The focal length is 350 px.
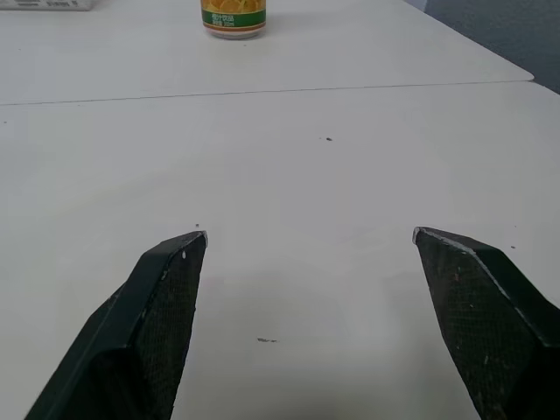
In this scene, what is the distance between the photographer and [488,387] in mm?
68

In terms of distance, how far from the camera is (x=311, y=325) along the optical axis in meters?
0.113

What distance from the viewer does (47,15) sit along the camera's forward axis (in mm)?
386

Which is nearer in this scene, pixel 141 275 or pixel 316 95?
pixel 141 275

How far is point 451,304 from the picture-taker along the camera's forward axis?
3.21 inches

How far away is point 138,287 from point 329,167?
5.19 inches

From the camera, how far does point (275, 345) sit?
0.106 metres

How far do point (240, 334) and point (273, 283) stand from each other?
0.022 metres

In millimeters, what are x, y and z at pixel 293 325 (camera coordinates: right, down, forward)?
(6, 38, 112)

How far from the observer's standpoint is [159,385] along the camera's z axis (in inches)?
2.59

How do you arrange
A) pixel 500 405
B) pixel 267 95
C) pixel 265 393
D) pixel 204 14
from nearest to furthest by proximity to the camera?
pixel 500 405, pixel 265 393, pixel 267 95, pixel 204 14

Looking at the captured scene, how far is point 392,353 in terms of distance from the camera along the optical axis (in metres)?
0.102

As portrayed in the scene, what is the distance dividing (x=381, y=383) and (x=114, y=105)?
0.731 feet

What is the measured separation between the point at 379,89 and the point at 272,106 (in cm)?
8.5

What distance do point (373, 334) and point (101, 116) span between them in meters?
0.202

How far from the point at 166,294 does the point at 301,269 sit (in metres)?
0.066

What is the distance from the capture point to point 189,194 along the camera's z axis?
161 mm

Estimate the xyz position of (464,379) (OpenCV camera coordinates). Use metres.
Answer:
(0.042, 0.038, 0.076)

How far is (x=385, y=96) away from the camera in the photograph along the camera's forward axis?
24.7cm

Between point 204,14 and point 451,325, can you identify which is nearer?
point 451,325

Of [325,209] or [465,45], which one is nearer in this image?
[325,209]

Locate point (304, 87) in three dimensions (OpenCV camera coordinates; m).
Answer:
(0.022, -0.089, 0.255)

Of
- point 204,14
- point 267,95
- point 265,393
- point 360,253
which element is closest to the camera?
point 265,393
